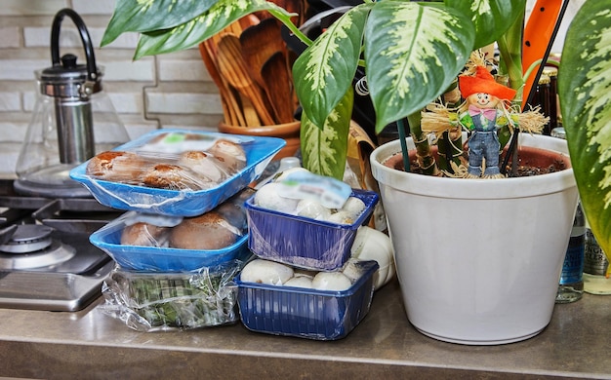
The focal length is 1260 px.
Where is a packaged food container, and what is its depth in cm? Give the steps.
Location: (174, 171)
Edges: (72, 178), (285, 143)
Span in the image = √((285 − 72)² + (178 − 143)²) = 216 px
Actual span ≈ 22.1 cm
Depth = focal length × actual span / span in the image = 1260 × 22.1 / 216 = 128.9 cm
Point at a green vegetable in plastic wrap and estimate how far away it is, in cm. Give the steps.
Location: (173, 298)
Edges: (105, 299), (236, 296)
Span in the image = √((236 − 105)² + (299 − 296)²) = 131 px
Actual span ≈ 13.6 cm
Depth = focal length × actual span / span in the image = 1260 × 13.6 / 131 = 130.8 cm
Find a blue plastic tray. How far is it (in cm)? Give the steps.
Location: (182, 197)
Edges: (94, 195), (285, 144)
Span in the image = √((285 − 94)² + (195 − 144)²) = 198 px
Actual span ≈ 20.2 cm
Depth = focal length × actual span / span in the image = 1260 × 20.2 / 198 = 128.5 cm
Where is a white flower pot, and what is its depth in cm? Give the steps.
Location: (478, 247)
Edges: (383, 203), (556, 283)
Span in the image = √((556 − 383)² + (283 − 203)²) = 191 px
Actual span ≈ 18.7 cm
Depth = focal length × actual span / span in the image = 1260 × 18.7 / 191 = 123.4 cm
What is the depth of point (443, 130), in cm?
124.2
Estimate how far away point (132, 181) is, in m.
1.286
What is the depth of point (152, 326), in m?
1.323
